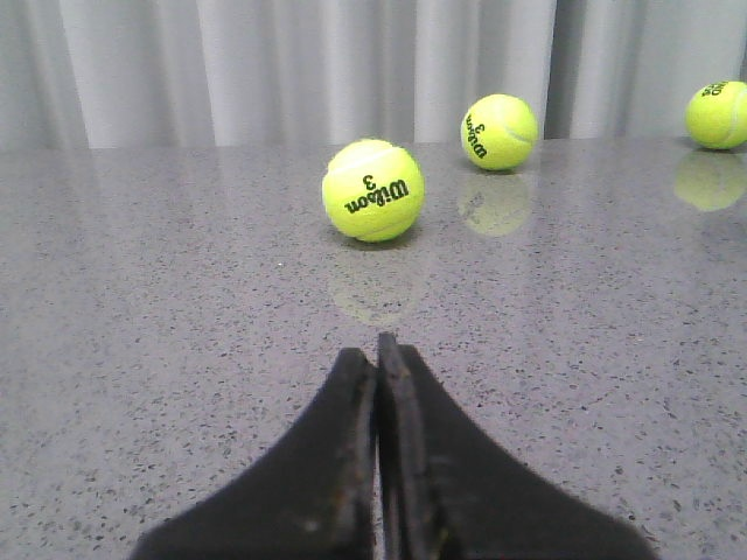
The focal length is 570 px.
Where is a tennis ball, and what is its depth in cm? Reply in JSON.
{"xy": [375, 183], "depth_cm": 33.8}
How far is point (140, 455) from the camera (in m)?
0.209
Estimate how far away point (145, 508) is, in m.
0.188
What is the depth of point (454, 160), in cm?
55.8
